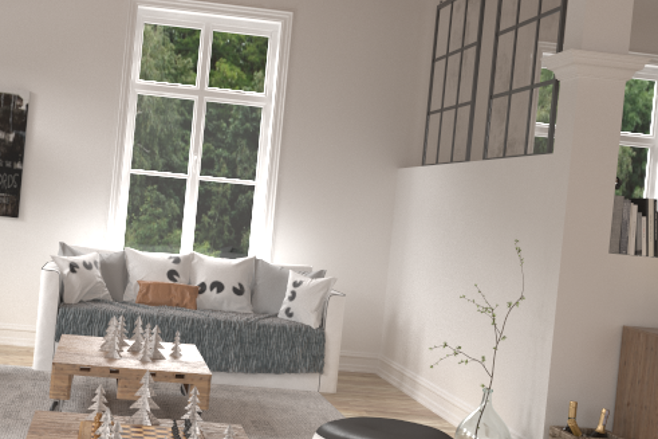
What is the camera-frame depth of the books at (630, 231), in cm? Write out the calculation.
Edge pixels: (631, 201), (628, 254)
True span across the view ≈ 25.5 cm
Apparent span = √((631 - 628)² + (254 - 201)²) = 53 px
Focal length ≈ 1190 px
Depth = focal length · true span / apparent span = 1190 · 25.5 / 53 = 572.5 cm
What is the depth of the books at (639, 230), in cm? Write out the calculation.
Edge pixels: (642, 198), (640, 255)
True span across the view ≈ 27.6 cm
Apparent span = √((642 - 640)² + (255 - 198)²) = 57 px
Depth = focal length · true span / apparent span = 1190 · 27.6 / 57 = 576.2 cm
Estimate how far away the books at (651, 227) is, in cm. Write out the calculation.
Edge pixels: (651, 198), (653, 256)
True span across the view ≈ 27.4 cm
Apparent span = √((653 - 651)² + (256 - 198)²) = 58 px
Depth = focal length · true span / apparent span = 1190 · 27.4 / 58 = 562.2 cm
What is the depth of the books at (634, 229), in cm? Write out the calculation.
Edge pixels: (635, 204), (633, 255)
True span across the view ≈ 24.1 cm
Apparent span = √((635 - 633)² + (255 - 204)²) = 51 px
Depth = focal length · true span / apparent span = 1190 · 24.1 / 51 = 562.3 cm
